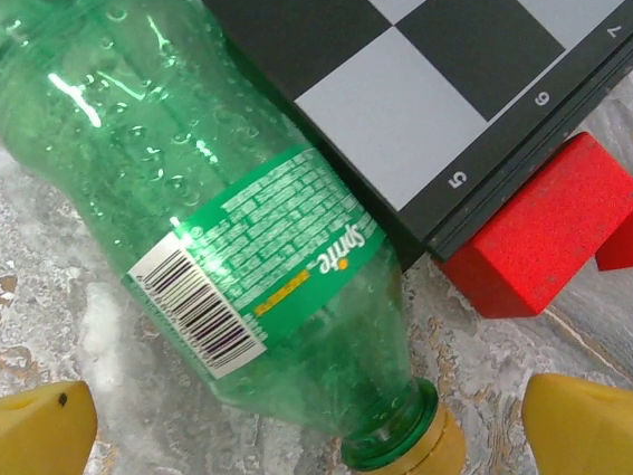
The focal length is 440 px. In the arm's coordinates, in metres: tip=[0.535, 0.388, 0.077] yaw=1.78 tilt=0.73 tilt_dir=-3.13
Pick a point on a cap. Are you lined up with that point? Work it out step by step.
Cap: pixel (410, 457)
Spot straight below the gripper: (306, 397)
Error right in the picture ~ 0.028 m
Error up in the picture ~ -0.016 m
Picture right, in the arm's axes = (cos(yaw), sin(yaw)) = (cos(1.78), sin(1.78)) = (-0.208, 0.978)
Picture up, in the arm's axes = (-sin(yaw), cos(yaw)) = (-0.978, -0.208)
Move = error right * picture right + error up * picture up = 0.028 * (-0.208, 0.978) + (-0.016) * (-0.978, -0.208) = (0.010, 0.031) m
Target = tip + move = (0.535, 0.388) + (0.010, 0.031) = (0.545, 0.419) m
Length of the move = sqrt(0.010**2 + 0.031**2) = 0.033 m
Lined up (within 0.02 m)? 0.033 >= 0.02, so no
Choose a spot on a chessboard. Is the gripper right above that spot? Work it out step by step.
Chessboard: pixel (415, 77)
Spot straight below the gripper: (306, 397)
Error right in the picture ~ 0.033 m
Error up in the picture ~ 0.085 m
Picture right, in the arm's axes = (cos(yaw), sin(yaw)) = (cos(1.78), sin(1.78)) = (-0.208, 0.978)
Picture up, in the arm's axes = (-sin(yaw), cos(yaw)) = (-0.978, -0.208)
Move = error right * picture right + error up * picture up = 0.033 * (-0.208, 0.978) + 0.085 * (-0.978, -0.208) = (-0.090, 0.015) m
Target = tip + move = (0.535, 0.388) + (-0.090, 0.015) = (0.445, 0.403) m
Length of the move = sqrt((-0.090)**2 + 0.015**2) = 0.091 m
Lined up (within 0.02 m)? 0.091 >= 0.02, so no
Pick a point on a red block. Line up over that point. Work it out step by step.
Red block: pixel (538, 234)
Spot straight below the gripper: (306, 397)
Error right in the picture ~ 0.074 m
Error up in the picture ~ 0.042 m
Picture right, in the arm's axes = (cos(yaw), sin(yaw)) = (cos(1.78), sin(1.78)) = (-0.208, 0.978)
Picture up, in the arm's axes = (-sin(yaw), cos(yaw)) = (-0.978, -0.208)
Move = error right * picture right + error up * picture up = 0.074 * (-0.208, 0.978) + 0.042 * (-0.978, -0.208) = (-0.056, 0.064) m
Target = tip + move = (0.535, 0.388) + (-0.056, 0.064) = (0.479, 0.452) m
Length of the move = sqrt((-0.056)**2 + 0.064**2) = 0.085 m
Lined up already (within 0.02 m)? 0.085 >= 0.02, so no
